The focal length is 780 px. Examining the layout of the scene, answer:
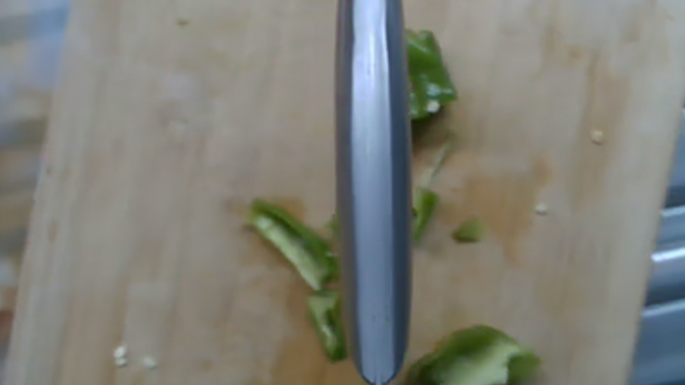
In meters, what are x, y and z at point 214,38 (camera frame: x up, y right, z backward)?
(0.057, -0.047, -0.297)

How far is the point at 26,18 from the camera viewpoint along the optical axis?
313mm

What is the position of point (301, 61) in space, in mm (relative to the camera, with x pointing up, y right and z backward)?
(49, -15, -297)

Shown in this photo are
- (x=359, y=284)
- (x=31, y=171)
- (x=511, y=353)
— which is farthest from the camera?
(x=31, y=171)

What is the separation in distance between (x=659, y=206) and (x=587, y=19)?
7.8 centimetres

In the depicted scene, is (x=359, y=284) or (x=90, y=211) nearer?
(x=359, y=284)

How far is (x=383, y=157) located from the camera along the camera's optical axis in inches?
6.05

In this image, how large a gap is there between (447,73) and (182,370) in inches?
5.87

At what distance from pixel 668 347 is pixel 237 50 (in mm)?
211

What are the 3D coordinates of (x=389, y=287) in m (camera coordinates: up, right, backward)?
(-0.019, 0.009, -0.156)

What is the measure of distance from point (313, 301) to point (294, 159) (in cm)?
5.4

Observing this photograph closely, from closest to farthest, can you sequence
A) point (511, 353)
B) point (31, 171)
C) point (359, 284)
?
point (359, 284)
point (511, 353)
point (31, 171)

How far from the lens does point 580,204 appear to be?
29.6 cm

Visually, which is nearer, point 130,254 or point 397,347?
point 397,347

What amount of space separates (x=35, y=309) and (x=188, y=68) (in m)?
0.107

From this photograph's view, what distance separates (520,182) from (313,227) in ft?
0.267

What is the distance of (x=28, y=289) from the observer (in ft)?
0.981

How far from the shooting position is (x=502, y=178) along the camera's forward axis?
0.297 m

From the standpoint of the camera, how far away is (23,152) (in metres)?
0.314

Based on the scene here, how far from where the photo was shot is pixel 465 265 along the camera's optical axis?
29.7 cm

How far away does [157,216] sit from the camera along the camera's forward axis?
29.8 centimetres

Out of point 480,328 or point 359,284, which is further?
point 480,328

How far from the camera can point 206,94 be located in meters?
0.297
